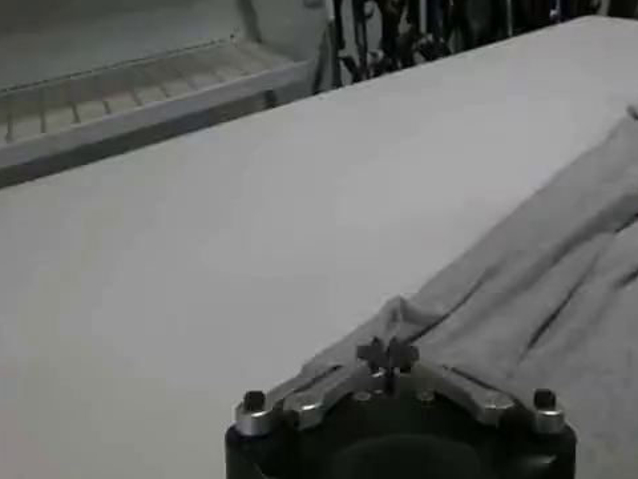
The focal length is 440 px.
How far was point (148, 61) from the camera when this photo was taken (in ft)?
3.866

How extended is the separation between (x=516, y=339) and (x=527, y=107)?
39.6 cm

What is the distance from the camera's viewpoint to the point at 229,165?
0.500 m

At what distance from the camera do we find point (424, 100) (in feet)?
1.898

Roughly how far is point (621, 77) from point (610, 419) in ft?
1.791

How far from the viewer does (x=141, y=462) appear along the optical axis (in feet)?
0.774

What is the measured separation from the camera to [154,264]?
1.231ft

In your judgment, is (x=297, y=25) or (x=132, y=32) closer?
(x=132, y=32)

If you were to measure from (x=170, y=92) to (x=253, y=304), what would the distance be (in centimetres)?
79.9

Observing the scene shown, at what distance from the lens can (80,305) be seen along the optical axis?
348mm

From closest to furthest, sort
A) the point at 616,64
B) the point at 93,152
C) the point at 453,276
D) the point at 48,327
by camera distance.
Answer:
the point at 453,276 < the point at 48,327 < the point at 616,64 < the point at 93,152

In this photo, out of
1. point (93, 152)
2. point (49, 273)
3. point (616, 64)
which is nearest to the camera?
point (49, 273)

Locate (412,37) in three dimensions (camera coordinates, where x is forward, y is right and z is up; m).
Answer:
(1.237, 0.269, 0.575)

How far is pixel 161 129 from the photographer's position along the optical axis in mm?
1265

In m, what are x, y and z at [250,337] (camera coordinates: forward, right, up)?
(0.294, -0.044, -0.064)

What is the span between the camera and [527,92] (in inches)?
21.96

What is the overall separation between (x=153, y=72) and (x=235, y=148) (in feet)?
2.314

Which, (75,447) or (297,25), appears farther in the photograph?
(297,25)

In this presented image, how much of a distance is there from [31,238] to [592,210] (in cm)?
49.2

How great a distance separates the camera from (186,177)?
0.493 m

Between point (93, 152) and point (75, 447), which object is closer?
point (75, 447)

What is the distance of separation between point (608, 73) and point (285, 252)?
1.751 feet

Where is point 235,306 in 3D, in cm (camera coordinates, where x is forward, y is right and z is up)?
(31.9, -5.8, -4.8)
